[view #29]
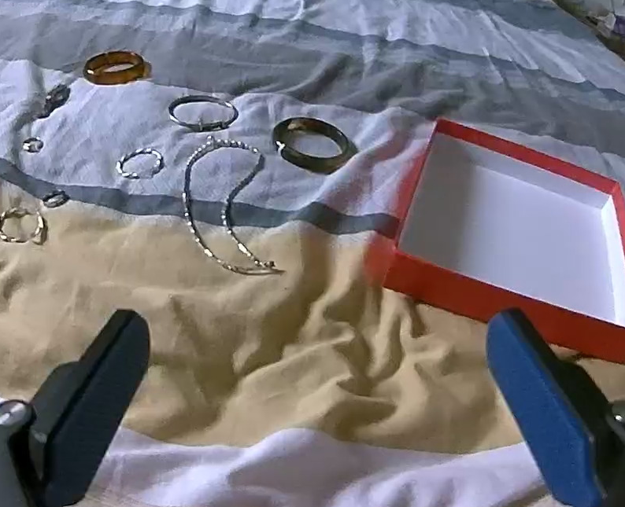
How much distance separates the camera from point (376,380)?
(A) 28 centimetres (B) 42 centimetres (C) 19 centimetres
A
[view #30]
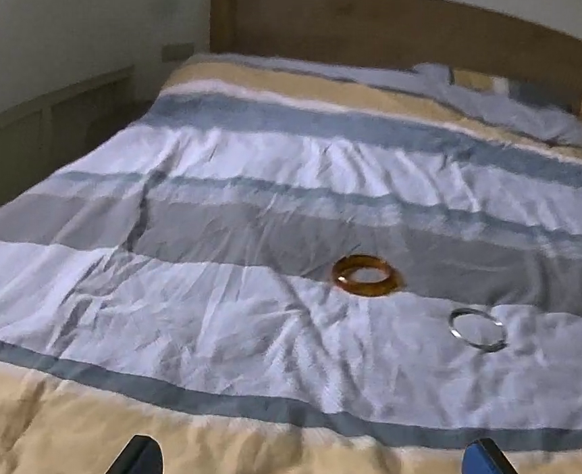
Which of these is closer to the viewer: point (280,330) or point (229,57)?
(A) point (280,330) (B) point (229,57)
A
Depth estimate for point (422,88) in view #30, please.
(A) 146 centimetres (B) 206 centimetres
A
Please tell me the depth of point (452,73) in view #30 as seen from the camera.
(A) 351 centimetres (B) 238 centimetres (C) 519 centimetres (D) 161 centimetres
D
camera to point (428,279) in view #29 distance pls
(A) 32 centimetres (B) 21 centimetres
A
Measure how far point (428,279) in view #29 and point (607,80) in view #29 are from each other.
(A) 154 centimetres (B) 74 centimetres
B
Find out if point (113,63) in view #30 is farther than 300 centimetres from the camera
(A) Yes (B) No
B
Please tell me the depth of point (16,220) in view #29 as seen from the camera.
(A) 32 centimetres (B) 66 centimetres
A
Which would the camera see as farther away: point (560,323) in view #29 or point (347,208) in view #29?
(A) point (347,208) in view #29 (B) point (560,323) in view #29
A
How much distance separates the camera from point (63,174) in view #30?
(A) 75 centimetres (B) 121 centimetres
A
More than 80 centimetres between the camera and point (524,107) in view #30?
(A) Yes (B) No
A
